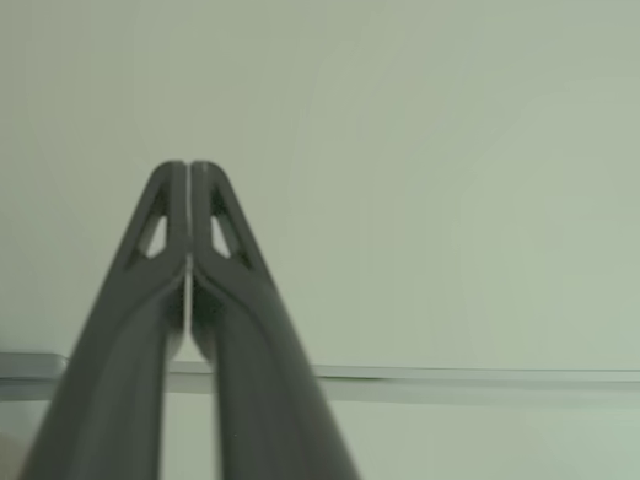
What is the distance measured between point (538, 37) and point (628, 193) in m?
0.24

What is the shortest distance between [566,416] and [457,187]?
50.2cm

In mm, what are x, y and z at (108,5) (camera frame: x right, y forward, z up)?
(-200, 539, 229)

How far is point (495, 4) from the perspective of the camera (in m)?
0.58

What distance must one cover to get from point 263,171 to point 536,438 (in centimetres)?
67.7

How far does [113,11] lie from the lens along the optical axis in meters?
0.54

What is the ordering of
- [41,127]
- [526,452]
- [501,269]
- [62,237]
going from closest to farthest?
[41,127] → [62,237] → [501,269] → [526,452]

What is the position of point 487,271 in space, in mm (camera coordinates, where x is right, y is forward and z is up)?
(204, 833, -35)

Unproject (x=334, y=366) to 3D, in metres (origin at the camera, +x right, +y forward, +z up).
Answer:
(0.019, 0.949, -0.182)

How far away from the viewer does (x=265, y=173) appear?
2.292 feet

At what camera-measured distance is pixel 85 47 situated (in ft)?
1.85

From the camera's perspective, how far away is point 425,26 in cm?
59.2

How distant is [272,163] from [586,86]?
0.32m

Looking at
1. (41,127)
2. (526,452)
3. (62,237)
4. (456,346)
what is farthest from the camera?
(526,452)

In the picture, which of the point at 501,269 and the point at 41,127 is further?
the point at 501,269

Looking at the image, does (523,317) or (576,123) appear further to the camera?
(523,317)

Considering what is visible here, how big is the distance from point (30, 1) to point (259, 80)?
24.8 centimetres

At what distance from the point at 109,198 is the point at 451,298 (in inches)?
18.19

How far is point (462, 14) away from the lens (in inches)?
23.10

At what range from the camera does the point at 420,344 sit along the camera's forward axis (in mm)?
924

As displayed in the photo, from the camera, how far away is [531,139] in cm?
69.2

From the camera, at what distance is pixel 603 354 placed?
3.135 feet

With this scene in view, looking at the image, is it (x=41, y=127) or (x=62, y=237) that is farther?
(x=62, y=237)
